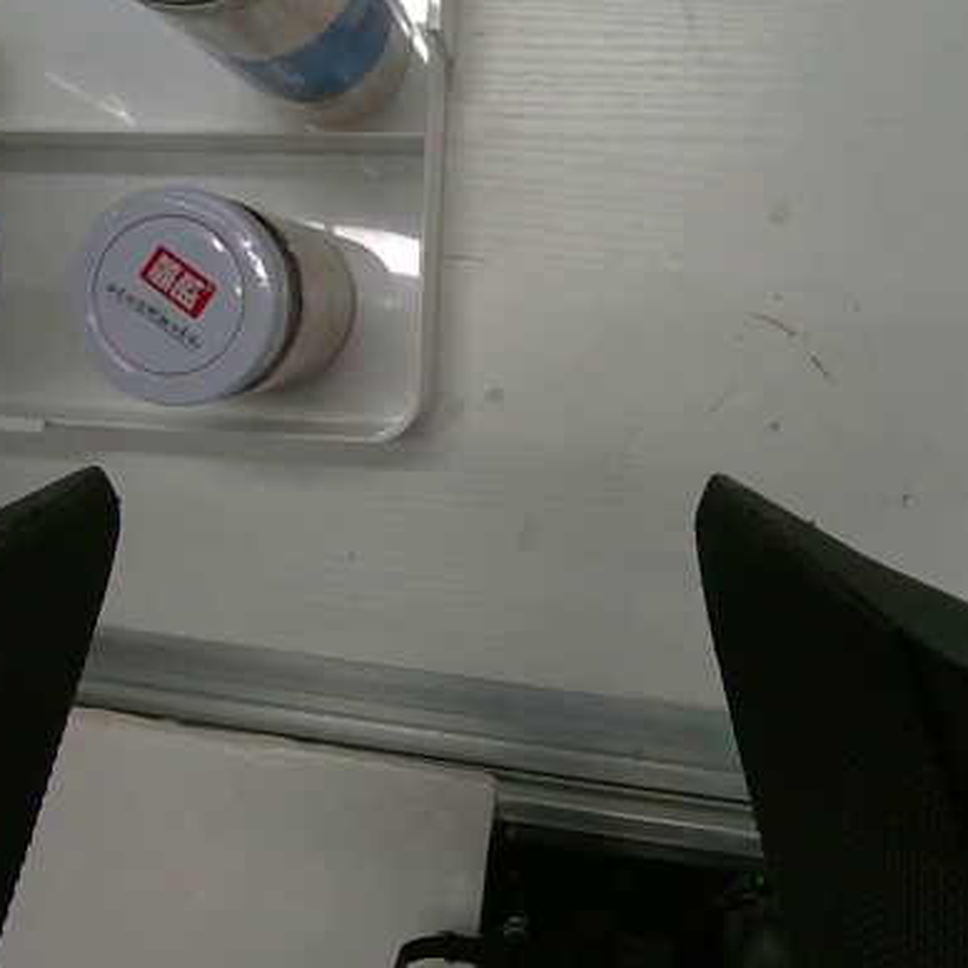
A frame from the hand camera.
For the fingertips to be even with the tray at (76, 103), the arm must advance 23.4 cm.
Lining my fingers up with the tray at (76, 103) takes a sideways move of 13.5 cm left.
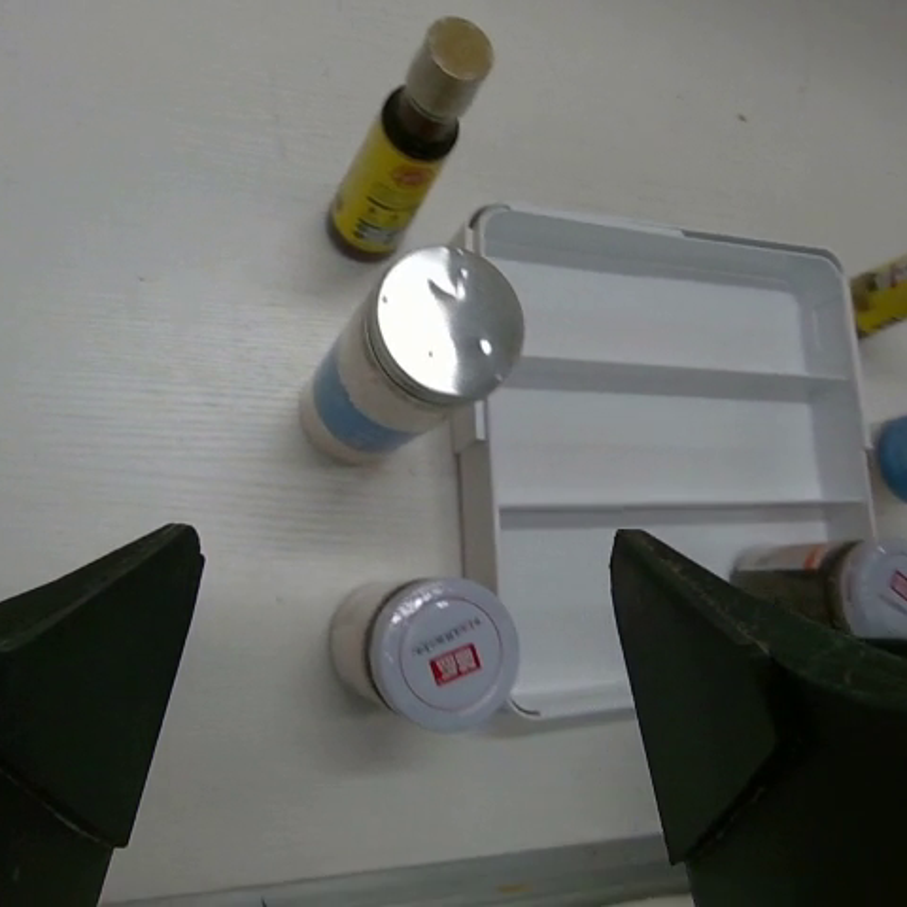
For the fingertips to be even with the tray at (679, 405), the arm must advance 24.3 cm.
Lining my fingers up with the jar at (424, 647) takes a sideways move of 0.4 cm right.
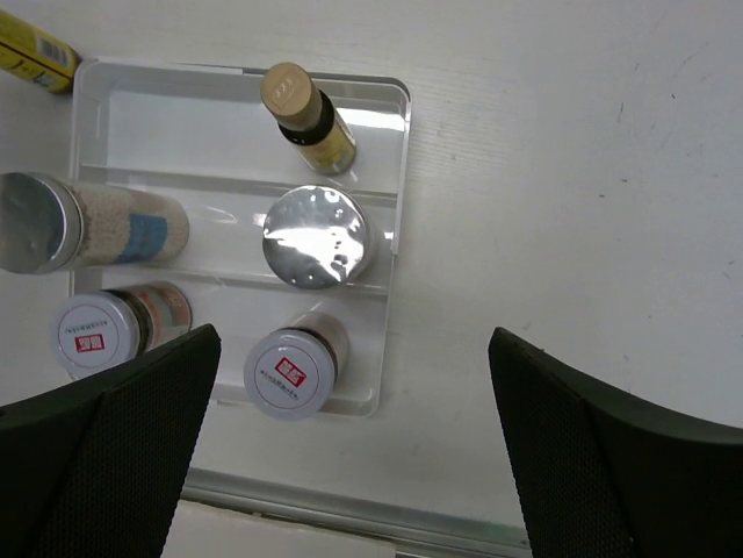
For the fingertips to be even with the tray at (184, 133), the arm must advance 26.9 cm.
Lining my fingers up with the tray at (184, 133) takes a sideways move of 15.9 cm left.
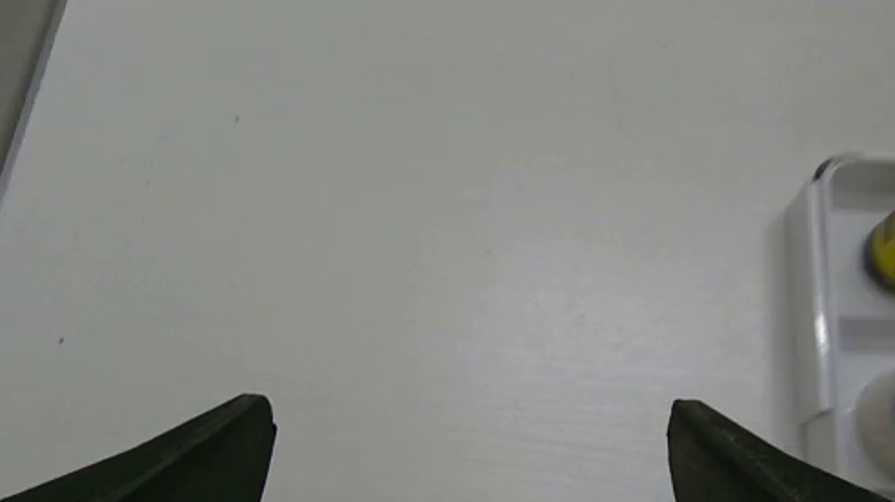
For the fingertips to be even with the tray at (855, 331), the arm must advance 16.1 cm.
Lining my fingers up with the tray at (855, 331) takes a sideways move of 19.8 cm right.
